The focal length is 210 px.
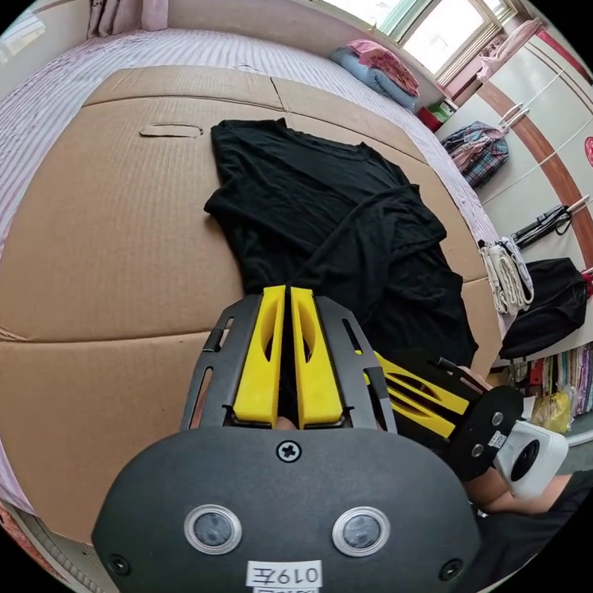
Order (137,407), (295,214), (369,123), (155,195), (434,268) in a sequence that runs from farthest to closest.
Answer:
(369,123) → (434,268) → (295,214) → (155,195) → (137,407)

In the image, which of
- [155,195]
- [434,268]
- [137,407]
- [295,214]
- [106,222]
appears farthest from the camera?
[434,268]

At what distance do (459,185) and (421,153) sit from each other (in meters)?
0.594

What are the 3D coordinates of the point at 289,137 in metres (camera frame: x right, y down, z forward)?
(-0.012, -0.436, 0.477)

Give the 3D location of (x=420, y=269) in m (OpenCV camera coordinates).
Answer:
(0.329, -0.069, 0.501)

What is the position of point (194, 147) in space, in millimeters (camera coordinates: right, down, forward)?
(-220, -325, 354)

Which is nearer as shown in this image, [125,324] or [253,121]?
[125,324]

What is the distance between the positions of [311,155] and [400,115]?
1705 mm

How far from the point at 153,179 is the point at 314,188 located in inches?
13.28

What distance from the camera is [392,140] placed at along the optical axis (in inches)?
32.91

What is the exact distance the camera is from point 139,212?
10.60 inches

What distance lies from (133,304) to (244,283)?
16.6 cm

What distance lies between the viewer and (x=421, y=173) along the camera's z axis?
2.685 ft

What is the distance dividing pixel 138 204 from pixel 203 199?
116mm

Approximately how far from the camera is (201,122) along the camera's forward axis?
1.270 ft

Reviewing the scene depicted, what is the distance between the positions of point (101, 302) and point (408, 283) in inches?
23.14

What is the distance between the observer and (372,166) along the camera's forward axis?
60.0cm

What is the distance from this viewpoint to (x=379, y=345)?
0.382 m

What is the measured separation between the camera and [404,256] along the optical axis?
1.559ft

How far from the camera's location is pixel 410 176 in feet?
2.410

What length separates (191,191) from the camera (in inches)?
12.62

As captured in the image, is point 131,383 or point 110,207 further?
point 110,207

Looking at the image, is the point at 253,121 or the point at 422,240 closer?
the point at 253,121
